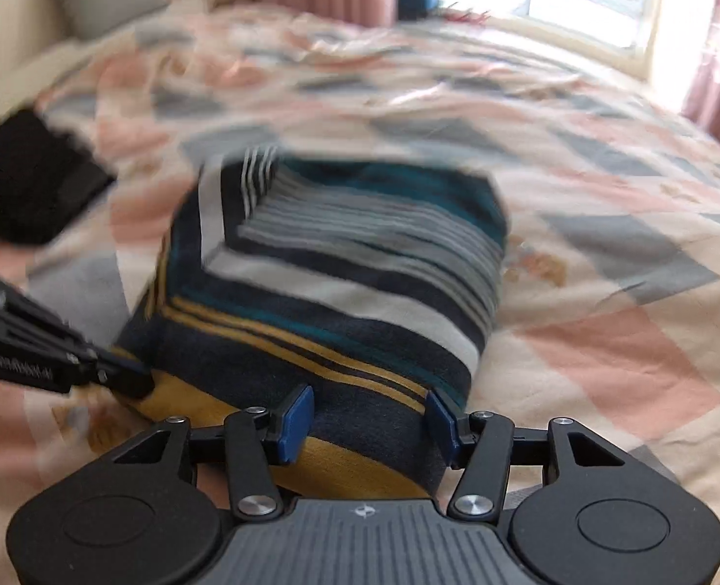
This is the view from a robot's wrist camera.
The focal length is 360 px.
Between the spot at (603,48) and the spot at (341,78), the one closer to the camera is the spot at (341,78).
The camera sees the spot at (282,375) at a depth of 17 cm.
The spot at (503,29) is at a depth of 171 cm.
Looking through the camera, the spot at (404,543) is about 5 cm away.
